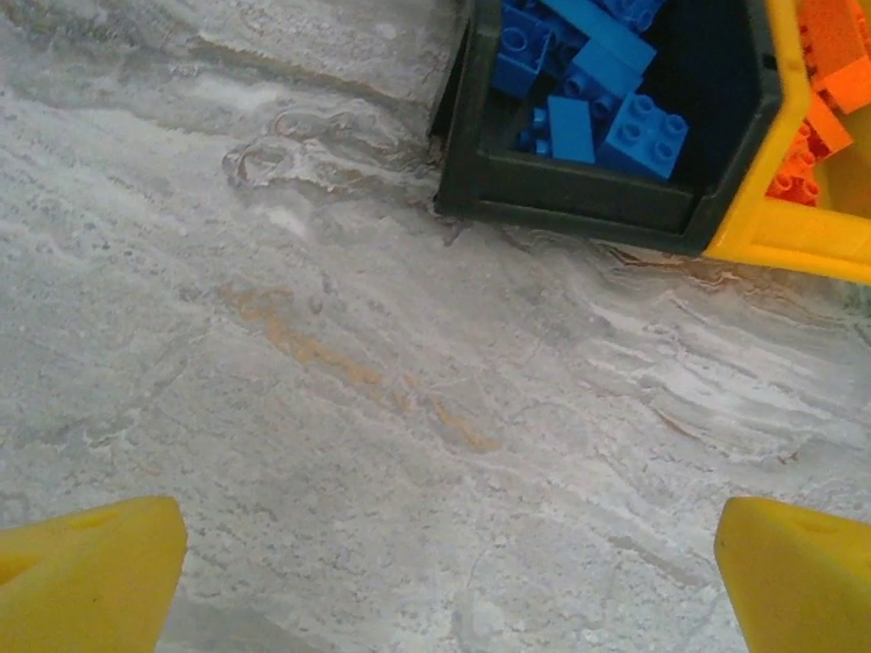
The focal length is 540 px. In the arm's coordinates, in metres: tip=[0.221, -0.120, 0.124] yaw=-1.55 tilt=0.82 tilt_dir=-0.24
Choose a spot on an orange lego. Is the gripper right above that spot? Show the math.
Orange lego: pixel (836, 40)
Where the gripper would land: (371, 520)
Offset right in the picture ≈ 0.216 m
Offset up in the picture ≈ 0.226 m
Picture right, in the arm's axes = (cos(yaw), sin(yaw)) = (cos(-1.55), sin(-1.55)) = (0.021, -1.000)
Picture up, in the arm's axes = (-sin(yaw), cos(yaw)) = (1.000, 0.021)
Move = offset right × picture right + offset up × picture up = 0.216 × (0.021, -1.000) + 0.226 × (1.000, 0.021) = (0.231, -0.211) m
Target = tip + move = (0.221, -0.120) + (0.231, -0.211) = (0.452, -0.331) m
Length of the move = √(0.231² + (-0.211)²) = 0.313 m
Lined up (within 0.02 m)? 0.313 ≥ 0.02, so no
